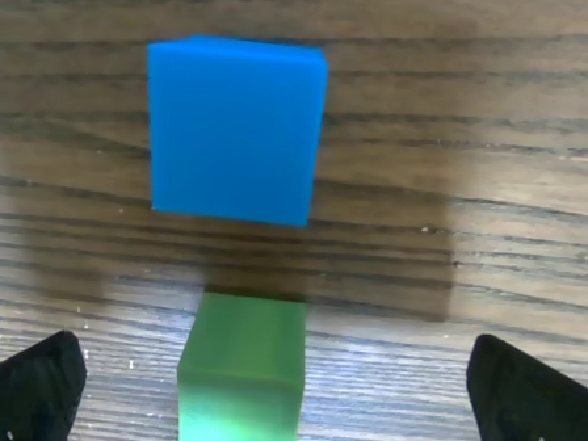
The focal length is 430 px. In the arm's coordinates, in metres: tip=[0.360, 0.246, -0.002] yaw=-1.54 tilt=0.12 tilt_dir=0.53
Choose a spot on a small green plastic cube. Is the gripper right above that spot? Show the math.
Small green plastic cube: at (244, 369)
Spot straight below the gripper: (273, 355)
Gap right in the picture: about -0.005 m
Gap up in the picture: about 0.004 m
Picture right, in the arm's axes = (cos(yaw), sin(yaw)) = (cos(-1.54), sin(-1.54)) = (0.031, -1.000)
Picture up, in the arm's axes = (-sin(yaw), cos(yaw)) = (1.000, 0.031)
Move = gap right * picture right + gap up * picture up = -0.005 * (0.031, -1.000) + 0.004 * (1.000, 0.031) = (0.004, 0.005) m
New position = tip + move = (0.360, 0.246) + (0.004, 0.005) = (0.364, 0.251) m
Length of the move = sqrt(0.004^2 + 0.005^2) = 0.006 m
Lined up (within 0.02 m)? 0.006 < 0.02, so yes
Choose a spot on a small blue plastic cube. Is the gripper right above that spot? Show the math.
Small blue plastic cube: at (236, 129)
Spot straight below the gripper: (273, 355)
Gap right in the picture: about -0.005 m
Gap up in the picture: about 0.054 m
Picture right, in the arm's axes = (cos(yaw), sin(yaw)) = (cos(-1.54), sin(-1.54)) = (0.031, -1.000)
Picture up, in the arm's axes = (-sin(yaw), cos(yaw)) = (1.000, 0.031)
Move = gap right * picture right + gap up * picture up = -0.005 * (0.031, -1.000) + 0.054 * (1.000, 0.031) = (0.054, 0.007) m
New position = tip + move = (0.360, 0.246) + (0.054, 0.007) = (0.414, 0.253) m
Length of the move = sqrt(0.054^2 + 0.007^2) = 0.054 m
Lined up (within 0.02 m)? 0.054 >= 0.02, so no
